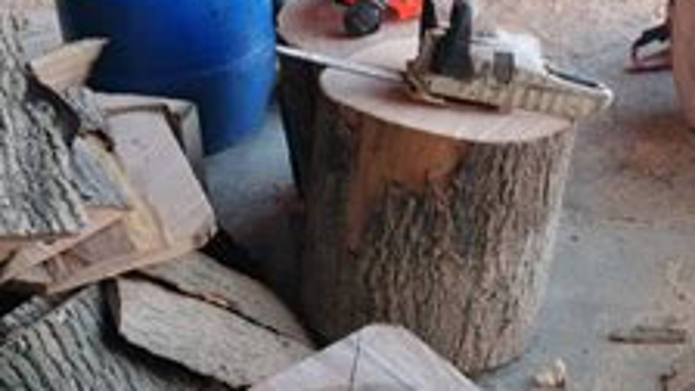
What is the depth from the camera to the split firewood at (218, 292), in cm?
244.3
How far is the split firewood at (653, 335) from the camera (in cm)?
268.4
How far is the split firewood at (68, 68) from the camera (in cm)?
278.9
